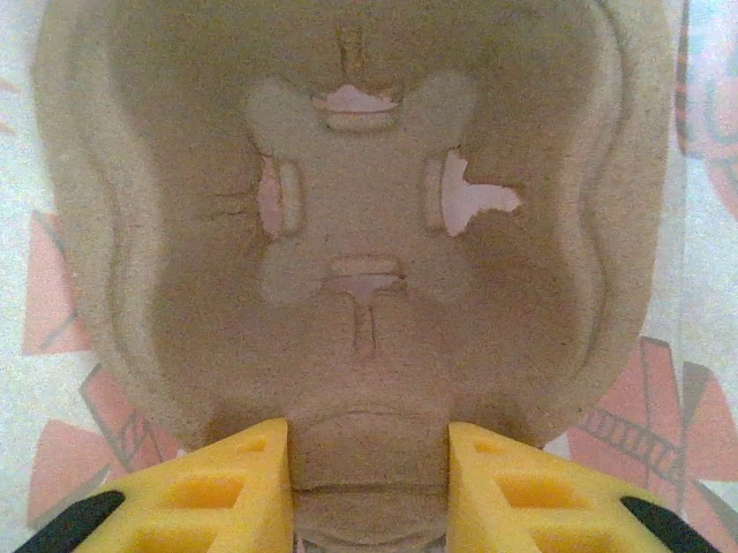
camera range to the surface at (x=661, y=92) (metres) = 0.075
true distance the surface at (x=443, y=357) to the surface at (x=317, y=422) (metres) = 0.030
the surface at (x=348, y=302) depth value (metres) = 0.110
spatial distance the surface at (x=348, y=302) to the surface at (x=228, y=62) (metres) = 0.058
the surface at (x=637, y=150) distance from lens (metres) = 0.077
